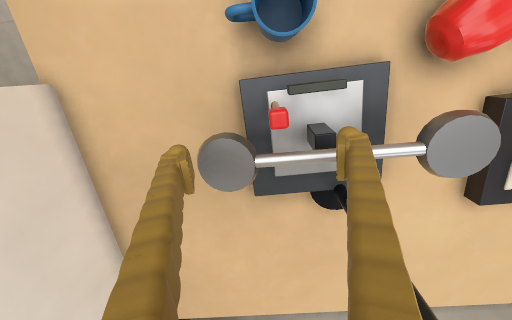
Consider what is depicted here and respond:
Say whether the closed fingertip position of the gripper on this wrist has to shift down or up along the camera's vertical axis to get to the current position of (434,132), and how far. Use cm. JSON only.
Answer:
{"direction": "up", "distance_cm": 2.3}

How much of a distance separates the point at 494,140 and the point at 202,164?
30.5cm

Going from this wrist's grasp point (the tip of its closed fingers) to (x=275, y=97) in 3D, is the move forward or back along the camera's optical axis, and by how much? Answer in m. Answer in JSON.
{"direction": "forward", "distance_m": 0.111}

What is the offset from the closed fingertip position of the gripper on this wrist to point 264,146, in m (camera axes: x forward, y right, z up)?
(0.149, 0.007, 0.017)

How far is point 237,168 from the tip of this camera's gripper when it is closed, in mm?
49

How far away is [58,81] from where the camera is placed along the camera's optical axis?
15.04 inches

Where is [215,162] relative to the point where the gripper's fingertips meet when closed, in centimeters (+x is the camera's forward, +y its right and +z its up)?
(3.7, -5.4, -0.8)

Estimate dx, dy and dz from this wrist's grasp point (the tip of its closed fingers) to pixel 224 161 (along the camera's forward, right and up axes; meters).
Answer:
(0.035, -0.043, -0.007)

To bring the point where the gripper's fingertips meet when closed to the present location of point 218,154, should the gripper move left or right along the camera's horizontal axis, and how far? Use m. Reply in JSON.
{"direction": "left", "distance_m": 0.050}

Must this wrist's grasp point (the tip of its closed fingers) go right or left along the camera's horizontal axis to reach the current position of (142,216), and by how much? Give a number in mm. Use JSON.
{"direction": "left", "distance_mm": 67}

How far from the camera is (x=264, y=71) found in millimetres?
365

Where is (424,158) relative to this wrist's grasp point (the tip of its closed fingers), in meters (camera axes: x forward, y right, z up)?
(0.015, 0.173, -0.004)

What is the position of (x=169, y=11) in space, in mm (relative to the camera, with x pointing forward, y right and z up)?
(340, -127, 217)

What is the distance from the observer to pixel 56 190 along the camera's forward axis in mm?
373

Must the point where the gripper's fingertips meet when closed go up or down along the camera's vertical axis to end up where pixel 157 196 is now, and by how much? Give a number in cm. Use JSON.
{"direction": "down", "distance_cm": 2.8}

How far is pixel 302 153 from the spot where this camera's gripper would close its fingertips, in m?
0.05

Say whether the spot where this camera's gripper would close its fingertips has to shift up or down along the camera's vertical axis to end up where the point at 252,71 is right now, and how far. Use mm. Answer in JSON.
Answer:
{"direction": "up", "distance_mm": 134}

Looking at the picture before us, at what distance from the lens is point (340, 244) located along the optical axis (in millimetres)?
478
